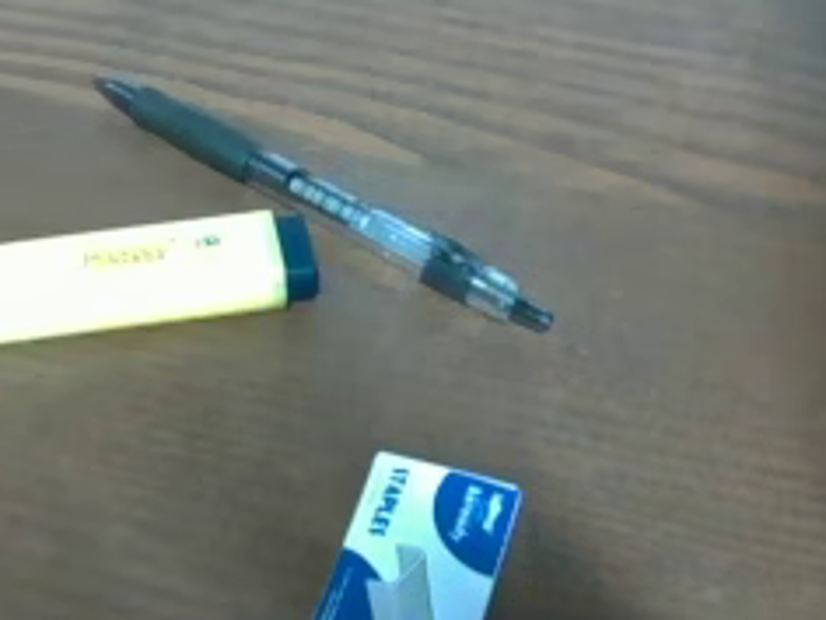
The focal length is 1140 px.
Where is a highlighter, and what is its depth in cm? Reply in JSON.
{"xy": [61, 285], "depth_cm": 26.2}
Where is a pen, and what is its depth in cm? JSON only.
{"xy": [449, 267], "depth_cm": 27.9}
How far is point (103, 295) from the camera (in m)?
0.263
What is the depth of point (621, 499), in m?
0.246
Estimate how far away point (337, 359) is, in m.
0.267
